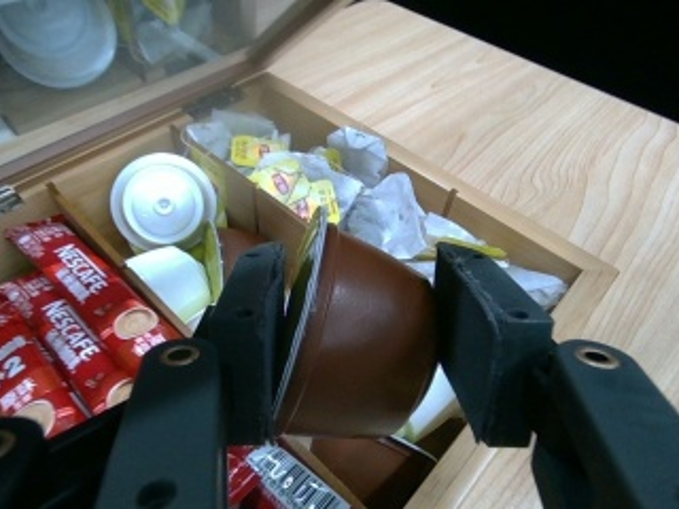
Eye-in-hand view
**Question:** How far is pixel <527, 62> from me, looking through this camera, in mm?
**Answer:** 481 mm

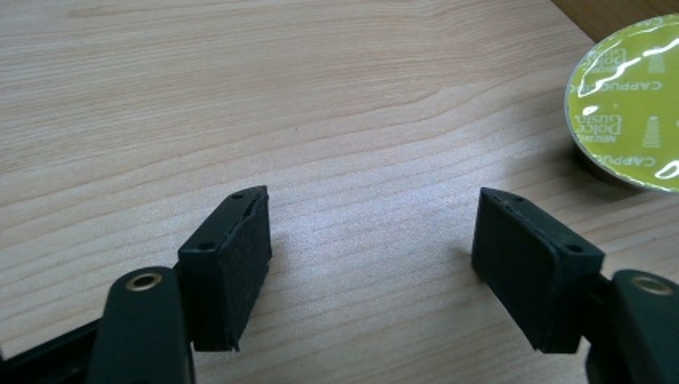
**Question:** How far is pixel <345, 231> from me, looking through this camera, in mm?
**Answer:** 112 mm

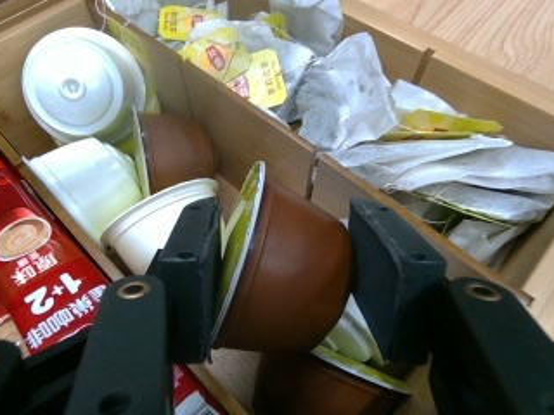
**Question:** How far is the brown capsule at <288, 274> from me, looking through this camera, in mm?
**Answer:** 77 mm

